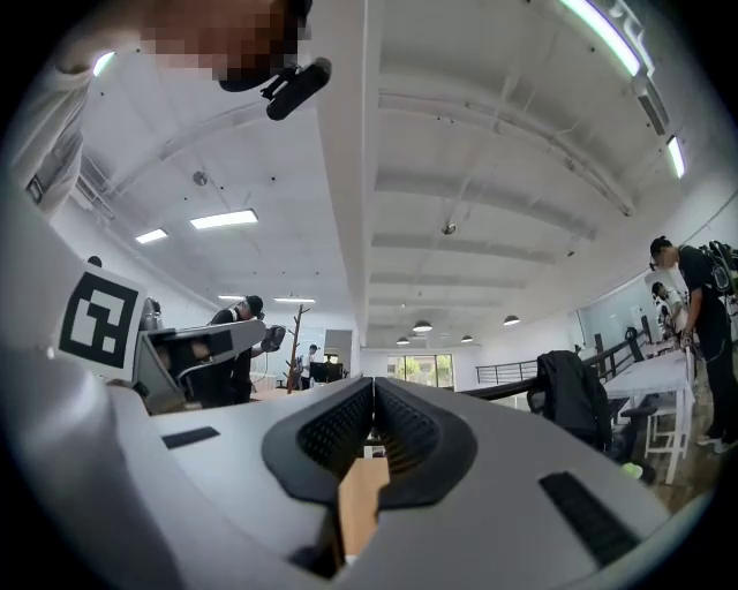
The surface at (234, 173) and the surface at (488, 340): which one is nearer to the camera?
The surface at (234, 173).

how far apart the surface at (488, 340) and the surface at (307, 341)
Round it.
7.4 m.

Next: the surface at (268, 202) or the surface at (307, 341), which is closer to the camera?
The surface at (268, 202).

